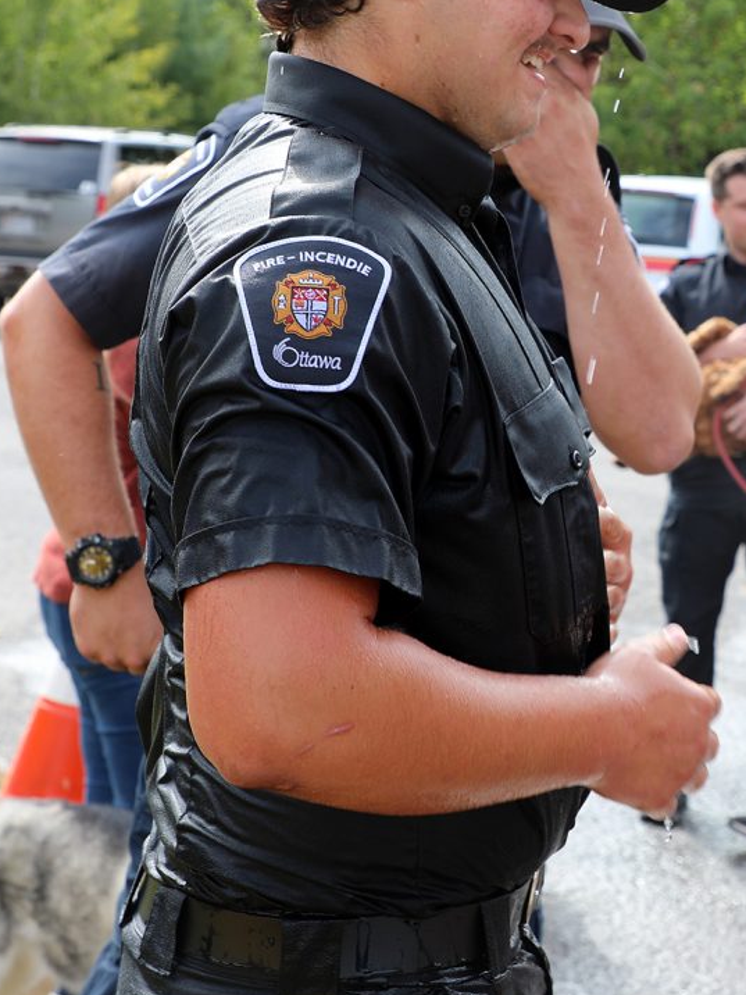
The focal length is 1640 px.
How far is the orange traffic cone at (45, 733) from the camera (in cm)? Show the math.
Endpoints: (58, 660), (47, 799)
True size ≈ 32.0 cm
Size in the image = √((58 - 47)² + (799 - 660)²) = 139 px
Distance from the camera = focal length · true size / size in the image = 1640 · 32.0 / 139 = 377.6 cm
